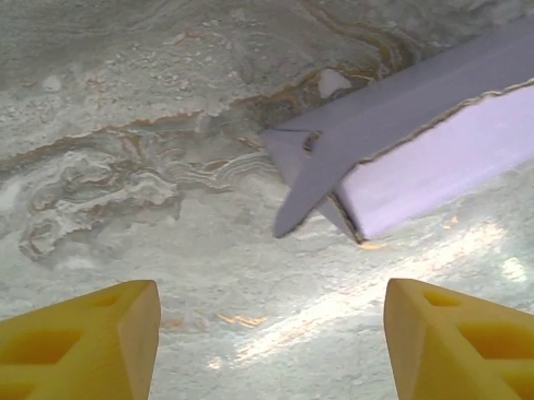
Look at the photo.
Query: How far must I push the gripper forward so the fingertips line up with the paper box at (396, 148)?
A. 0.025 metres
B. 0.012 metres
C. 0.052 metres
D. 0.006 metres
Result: C. 0.052 metres
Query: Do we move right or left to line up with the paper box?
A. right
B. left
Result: A. right
